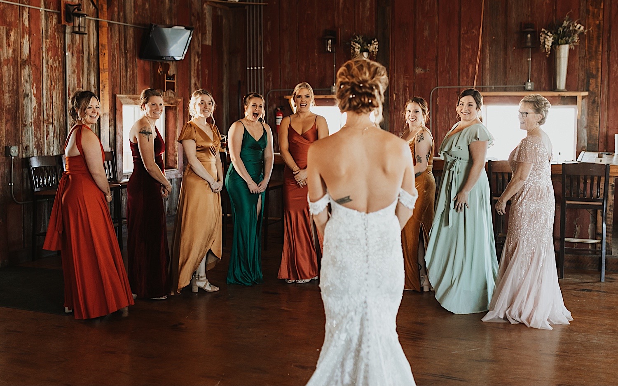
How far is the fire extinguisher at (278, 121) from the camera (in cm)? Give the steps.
Edge pixels: (278, 107), (278, 132)
True size ≈ 37.5 cm
Size in pixels = 132 - 107 = 25 px
Focal length ≈ 630 px
Depth = focal length * true size / size in pixels = 630 * 37.5 / 25 = 945.0 cm
